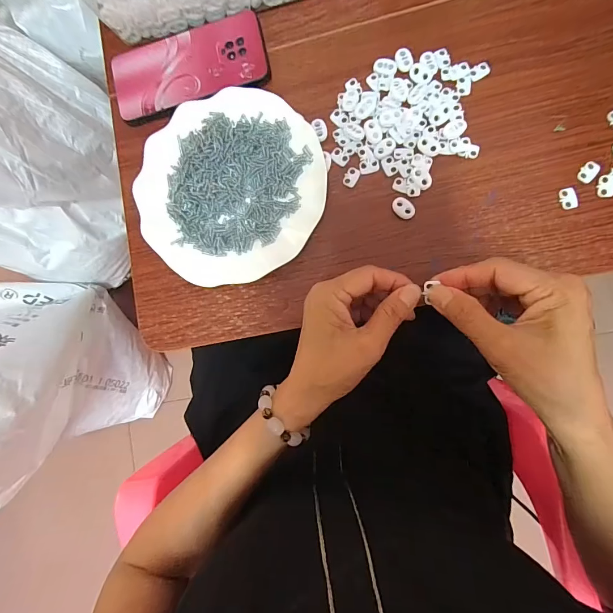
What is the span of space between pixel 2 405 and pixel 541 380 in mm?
614

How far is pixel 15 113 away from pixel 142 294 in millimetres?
394

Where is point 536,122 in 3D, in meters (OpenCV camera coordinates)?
(0.213, -0.171, 0.325)

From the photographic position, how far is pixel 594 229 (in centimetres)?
31.1

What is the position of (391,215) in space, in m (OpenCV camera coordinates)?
(0.081, -0.088, 0.336)

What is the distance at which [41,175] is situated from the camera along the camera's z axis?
0.532m

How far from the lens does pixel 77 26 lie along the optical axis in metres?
0.611

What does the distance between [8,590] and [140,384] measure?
1.305 meters

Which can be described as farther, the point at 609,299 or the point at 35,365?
the point at 609,299

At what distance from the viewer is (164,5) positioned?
0.349 metres

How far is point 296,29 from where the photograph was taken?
1.205 ft

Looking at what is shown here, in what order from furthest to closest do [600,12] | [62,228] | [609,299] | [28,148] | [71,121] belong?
[609,299], [62,228], [71,121], [28,148], [600,12]

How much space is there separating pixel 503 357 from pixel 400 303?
0.246 ft

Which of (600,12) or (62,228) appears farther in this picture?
(62,228)

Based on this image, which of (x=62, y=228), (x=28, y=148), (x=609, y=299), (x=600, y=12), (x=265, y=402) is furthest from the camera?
(x=609, y=299)

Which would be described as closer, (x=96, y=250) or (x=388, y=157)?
(x=388, y=157)

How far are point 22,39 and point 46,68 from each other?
4.7 cm

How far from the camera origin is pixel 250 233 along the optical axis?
0.344 m

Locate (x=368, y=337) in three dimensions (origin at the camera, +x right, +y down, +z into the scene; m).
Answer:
(0.043, 0.022, 0.245)

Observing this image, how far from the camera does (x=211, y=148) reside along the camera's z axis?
0.347 meters

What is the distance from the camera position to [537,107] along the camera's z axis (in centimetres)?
32.5

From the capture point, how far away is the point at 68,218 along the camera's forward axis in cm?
61.3

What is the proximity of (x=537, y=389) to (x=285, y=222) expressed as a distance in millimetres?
242
